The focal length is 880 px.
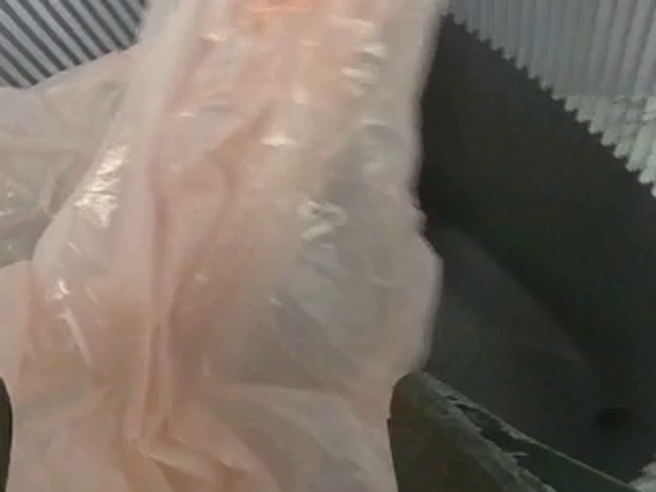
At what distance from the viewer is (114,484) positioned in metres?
0.143

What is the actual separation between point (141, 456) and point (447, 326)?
34.1 centimetres

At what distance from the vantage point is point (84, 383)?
147 millimetres

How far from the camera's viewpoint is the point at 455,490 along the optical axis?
11.2 cm

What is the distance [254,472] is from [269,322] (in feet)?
0.087

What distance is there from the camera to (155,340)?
149mm

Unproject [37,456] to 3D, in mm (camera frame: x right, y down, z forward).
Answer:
(-49, 36, 142)

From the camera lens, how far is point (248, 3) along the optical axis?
0.158 m

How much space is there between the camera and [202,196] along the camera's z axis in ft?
0.500

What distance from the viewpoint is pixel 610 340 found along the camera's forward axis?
0.433 meters

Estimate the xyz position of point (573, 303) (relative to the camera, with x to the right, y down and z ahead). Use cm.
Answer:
(11.6, 2.9, 44.5)

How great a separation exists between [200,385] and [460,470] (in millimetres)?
56

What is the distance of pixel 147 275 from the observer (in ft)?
0.489

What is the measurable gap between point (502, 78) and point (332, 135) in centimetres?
16.8

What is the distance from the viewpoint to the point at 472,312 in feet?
1.551

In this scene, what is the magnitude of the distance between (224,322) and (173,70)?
4.6cm

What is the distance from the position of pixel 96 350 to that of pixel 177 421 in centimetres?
1.9

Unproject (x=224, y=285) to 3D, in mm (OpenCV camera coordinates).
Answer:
(-19, 7, 153)
